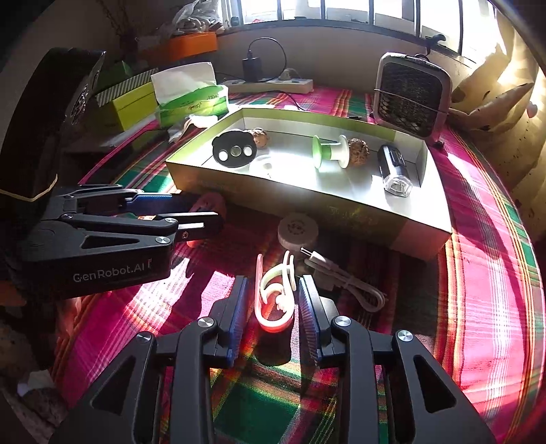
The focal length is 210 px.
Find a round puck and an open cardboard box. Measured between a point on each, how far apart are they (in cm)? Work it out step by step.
Round puck: pixel (297, 232), depth ≈ 13.3 cm
Open cardboard box: pixel (341, 208), depth ≈ 12.8 cm
Offset across the image ≈ 3.2 cm
Depth offset = 13.3 - 12.8 = 0.5 cm
Total distance = √(offset across the image² + depth offset²) = √(3.2² + 0.5²) = 3.2 cm
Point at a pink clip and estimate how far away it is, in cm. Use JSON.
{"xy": [275, 297], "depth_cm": 11.5}
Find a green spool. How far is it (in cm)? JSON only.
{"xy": [329, 150], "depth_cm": 17.8}
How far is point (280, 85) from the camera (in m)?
0.410
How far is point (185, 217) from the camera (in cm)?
12.5
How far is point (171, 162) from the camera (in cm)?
16.7
